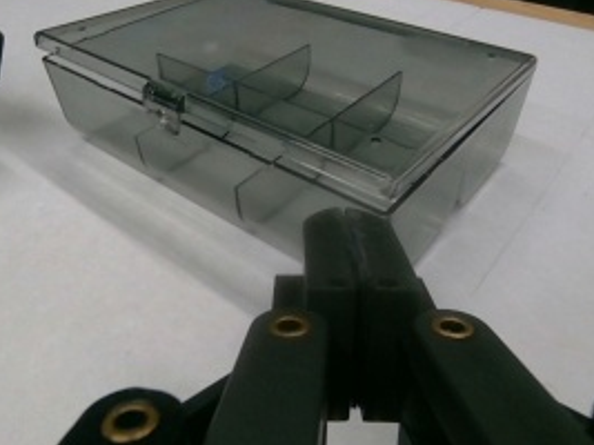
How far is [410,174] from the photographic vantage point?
0.451 ft

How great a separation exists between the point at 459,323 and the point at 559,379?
0.315 feet

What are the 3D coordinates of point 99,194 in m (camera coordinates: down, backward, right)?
(-0.012, -0.217, -0.088)

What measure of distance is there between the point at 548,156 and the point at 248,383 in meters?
0.220

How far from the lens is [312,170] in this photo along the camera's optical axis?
0.473 feet

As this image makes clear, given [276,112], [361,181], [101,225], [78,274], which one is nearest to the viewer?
[361,181]

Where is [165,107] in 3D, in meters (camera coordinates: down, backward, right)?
(-0.040, -0.171, -0.046)

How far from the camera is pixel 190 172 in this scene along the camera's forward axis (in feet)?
0.627

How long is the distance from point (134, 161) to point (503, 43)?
10.38 inches

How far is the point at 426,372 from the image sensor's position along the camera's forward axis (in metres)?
0.066

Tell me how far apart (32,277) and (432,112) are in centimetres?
19.1

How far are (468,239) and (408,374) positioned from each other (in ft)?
0.421

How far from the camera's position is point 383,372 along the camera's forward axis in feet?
0.254

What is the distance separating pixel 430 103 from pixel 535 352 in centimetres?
13.3

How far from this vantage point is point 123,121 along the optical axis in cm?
20.2

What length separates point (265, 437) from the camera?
5.1 cm

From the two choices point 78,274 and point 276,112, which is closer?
point 78,274

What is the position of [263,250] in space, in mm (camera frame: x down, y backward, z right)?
(11, -188, -13)

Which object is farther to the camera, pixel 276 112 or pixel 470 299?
pixel 276 112

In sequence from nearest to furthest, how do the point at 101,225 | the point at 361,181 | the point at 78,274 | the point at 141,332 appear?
1. the point at 361,181
2. the point at 141,332
3. the point at 78,274
4. the point at 101,225

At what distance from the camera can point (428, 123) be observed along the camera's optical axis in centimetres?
24.3

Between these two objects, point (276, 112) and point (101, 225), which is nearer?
point (101, 225)

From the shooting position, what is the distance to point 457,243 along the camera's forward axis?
0.188 metres
